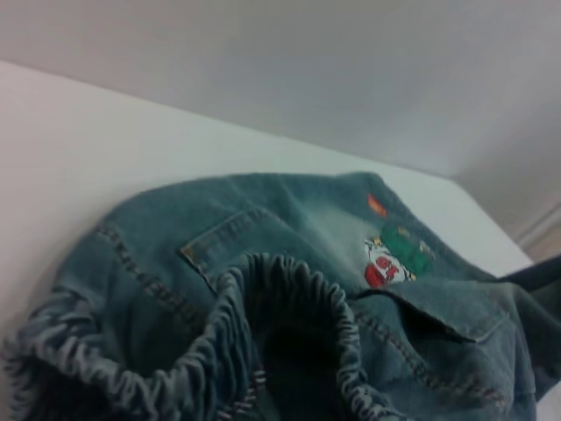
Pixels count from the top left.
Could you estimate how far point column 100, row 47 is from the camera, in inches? About 14.2 in
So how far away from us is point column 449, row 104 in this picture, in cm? About 64.2 cm
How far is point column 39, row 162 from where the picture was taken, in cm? About 29.8 cm
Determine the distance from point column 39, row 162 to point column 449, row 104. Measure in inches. About 19.4 in
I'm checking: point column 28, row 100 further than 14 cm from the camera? Yes
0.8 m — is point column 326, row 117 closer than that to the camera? Yes
